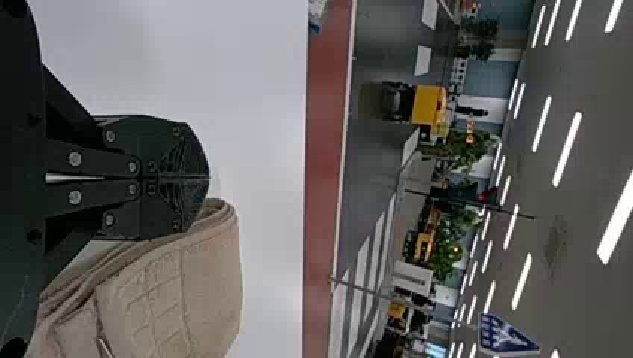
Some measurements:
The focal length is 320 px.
How far do you reckon pixel (194,26) is from pixel (315,297)? [m]
Answer: Approx. 3.4 metres
Please give distance of pixel (396,70) from pixel (181,35). [m]
Answer: Approx. 4.9 metres
What is the depth separation between pixel (315,297) and pixel (599,169), the farther of the two? [m]
Answer: Approx. 0.6 metres
Camera-to-pixel (396,70) range? [m]
Answer: Approx. 4.8 metres
How far back from the lens is pixel (433,51)? [m]
Answer: Approx. 7.9 metres
From this vantage point, how far off is pixel (569,300)? [m]
Answer: Approx. 4.0 metres
Could you estimate how far pixel (181,35) is from the camera? [m]
Answer: Approx. 0.3 metres
Does the gap between the lens and pixel (194,26) exceed 0.2 metres? Yes or no?
Answer: Yes
